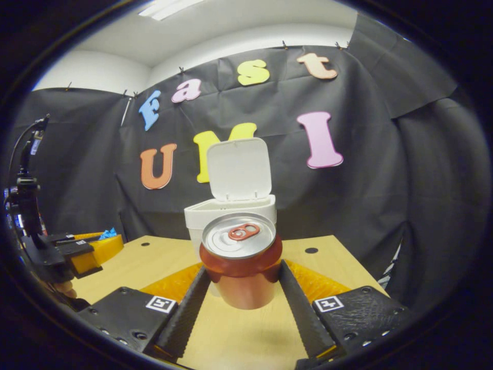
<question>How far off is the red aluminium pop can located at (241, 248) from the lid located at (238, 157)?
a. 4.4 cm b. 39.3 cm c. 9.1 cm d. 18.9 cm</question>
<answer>b.</answer>
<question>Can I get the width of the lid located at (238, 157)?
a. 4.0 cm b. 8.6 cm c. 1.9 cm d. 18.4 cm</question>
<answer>d.</answer>
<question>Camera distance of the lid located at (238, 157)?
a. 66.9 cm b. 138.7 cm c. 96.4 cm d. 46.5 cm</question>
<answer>d.</answer>
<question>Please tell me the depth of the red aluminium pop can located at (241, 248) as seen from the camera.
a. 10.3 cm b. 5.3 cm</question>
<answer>a.</answer>
